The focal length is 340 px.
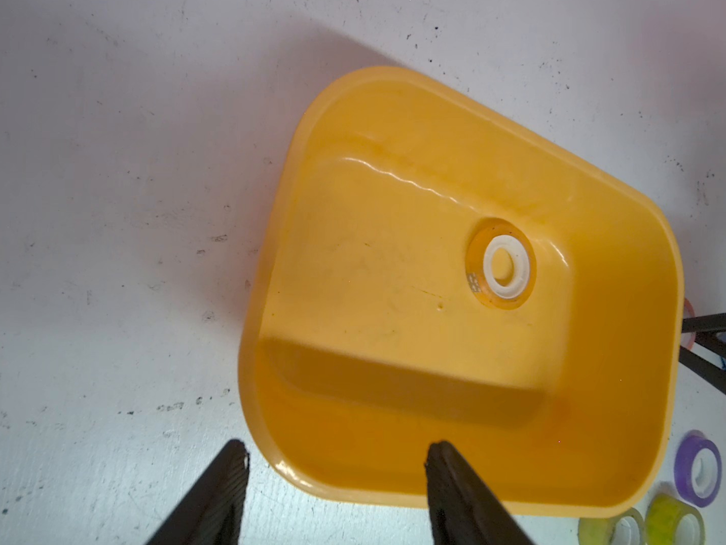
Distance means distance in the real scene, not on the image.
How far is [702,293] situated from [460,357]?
28.1cm

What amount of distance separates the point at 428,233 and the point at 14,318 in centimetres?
21.6

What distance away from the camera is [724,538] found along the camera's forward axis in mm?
351

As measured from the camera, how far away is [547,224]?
253 mm

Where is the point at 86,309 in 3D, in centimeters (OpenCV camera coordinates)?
(-12.8, 1.6, 14.7)

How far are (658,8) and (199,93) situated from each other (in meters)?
0.415

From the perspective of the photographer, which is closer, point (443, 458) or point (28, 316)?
point (443, 458)

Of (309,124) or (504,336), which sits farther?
(504,336)

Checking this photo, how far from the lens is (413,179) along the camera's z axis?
0.713 ft

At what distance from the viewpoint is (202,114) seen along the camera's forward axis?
16.9 cm

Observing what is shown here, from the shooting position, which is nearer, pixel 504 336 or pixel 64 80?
pixel 64 80

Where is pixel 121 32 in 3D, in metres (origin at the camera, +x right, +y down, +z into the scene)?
(-0.118, -0.110, 0.155)

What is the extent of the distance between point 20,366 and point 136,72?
13.8 cm

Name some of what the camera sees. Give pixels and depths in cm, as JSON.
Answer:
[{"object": "shallow yellow-orange plastic tray", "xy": [374, 284], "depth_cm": 20.8}]

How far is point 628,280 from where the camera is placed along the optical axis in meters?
0.240

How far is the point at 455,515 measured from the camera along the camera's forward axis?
78 mm

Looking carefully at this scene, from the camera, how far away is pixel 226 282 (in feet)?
0.566

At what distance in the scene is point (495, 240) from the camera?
0.779 ft
